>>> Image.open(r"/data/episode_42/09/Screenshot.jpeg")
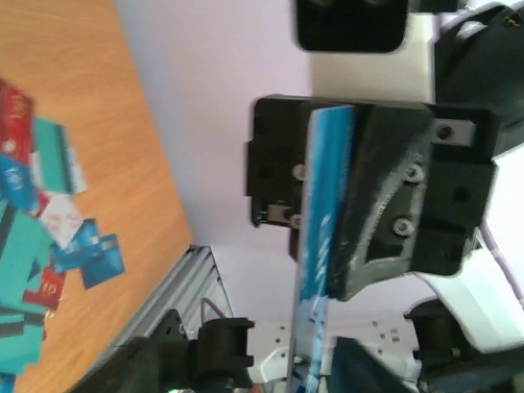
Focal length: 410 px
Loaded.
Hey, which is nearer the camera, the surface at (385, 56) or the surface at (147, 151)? the surface at (385, 56)
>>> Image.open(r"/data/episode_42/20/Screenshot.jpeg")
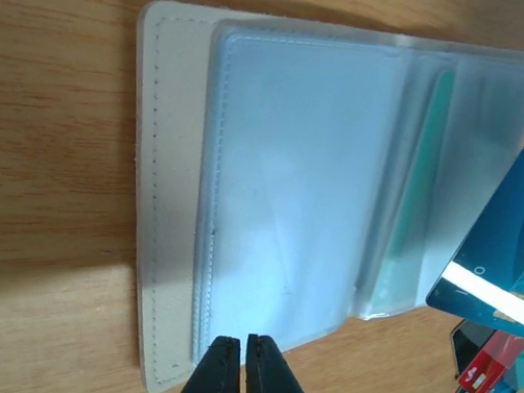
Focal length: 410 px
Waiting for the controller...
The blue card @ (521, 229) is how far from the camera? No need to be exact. 126 millimetres
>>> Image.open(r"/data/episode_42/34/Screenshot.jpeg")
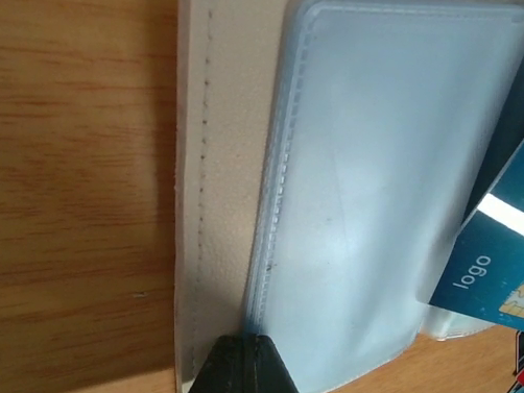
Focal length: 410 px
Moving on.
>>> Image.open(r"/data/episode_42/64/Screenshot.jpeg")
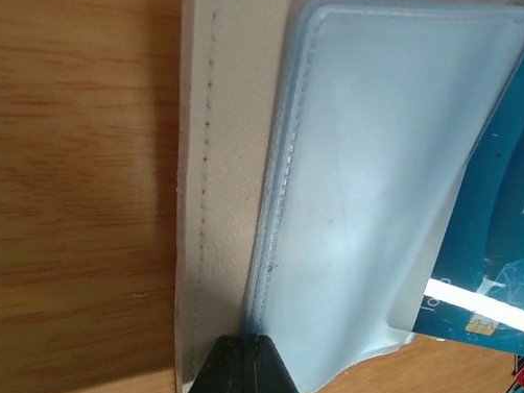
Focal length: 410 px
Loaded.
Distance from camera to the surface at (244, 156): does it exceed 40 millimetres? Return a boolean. true
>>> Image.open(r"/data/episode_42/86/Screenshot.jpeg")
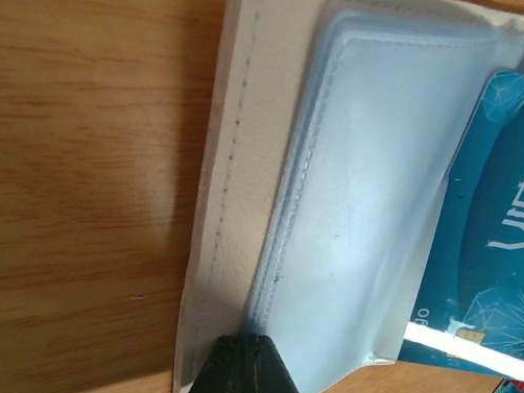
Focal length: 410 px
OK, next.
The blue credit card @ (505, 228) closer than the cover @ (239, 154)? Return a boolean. false
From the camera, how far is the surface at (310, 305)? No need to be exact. 98 millimetres
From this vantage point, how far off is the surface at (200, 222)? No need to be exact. 75 millimetres
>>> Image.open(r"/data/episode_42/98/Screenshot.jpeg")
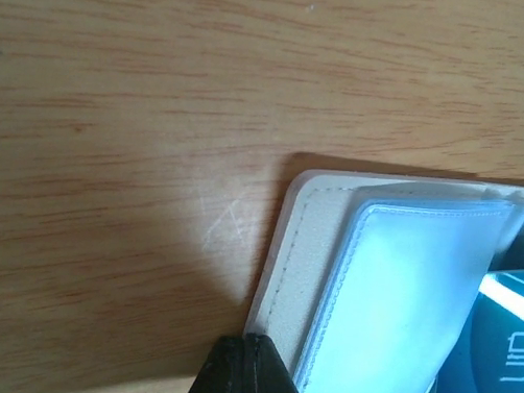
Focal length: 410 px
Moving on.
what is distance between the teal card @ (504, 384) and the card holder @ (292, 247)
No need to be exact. 99 millimetres
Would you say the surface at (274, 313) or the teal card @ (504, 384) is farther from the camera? the teal card @ (504, 384)
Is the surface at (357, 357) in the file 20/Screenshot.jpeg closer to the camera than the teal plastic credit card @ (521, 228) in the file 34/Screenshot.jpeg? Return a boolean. false
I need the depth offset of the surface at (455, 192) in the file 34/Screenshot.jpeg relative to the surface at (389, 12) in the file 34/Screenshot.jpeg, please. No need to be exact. 33 millimetres
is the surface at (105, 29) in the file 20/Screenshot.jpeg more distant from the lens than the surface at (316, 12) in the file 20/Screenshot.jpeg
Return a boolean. false
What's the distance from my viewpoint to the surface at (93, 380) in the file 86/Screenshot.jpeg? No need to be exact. 80 millimetres
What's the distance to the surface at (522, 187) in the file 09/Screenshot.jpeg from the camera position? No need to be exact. 670 millimetres
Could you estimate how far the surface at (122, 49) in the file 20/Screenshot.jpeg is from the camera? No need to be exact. 87 millimetres
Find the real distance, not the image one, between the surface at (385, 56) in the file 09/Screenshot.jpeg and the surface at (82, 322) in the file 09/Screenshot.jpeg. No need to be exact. 417 millimetres
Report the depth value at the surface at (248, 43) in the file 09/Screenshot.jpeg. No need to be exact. 687 millimetres
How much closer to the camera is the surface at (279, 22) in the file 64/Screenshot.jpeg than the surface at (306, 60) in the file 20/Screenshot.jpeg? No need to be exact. 39 millimetres
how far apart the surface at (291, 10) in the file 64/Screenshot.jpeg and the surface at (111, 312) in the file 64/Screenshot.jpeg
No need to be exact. 62 millimetres
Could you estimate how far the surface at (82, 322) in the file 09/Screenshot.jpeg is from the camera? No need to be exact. 437 millimetres
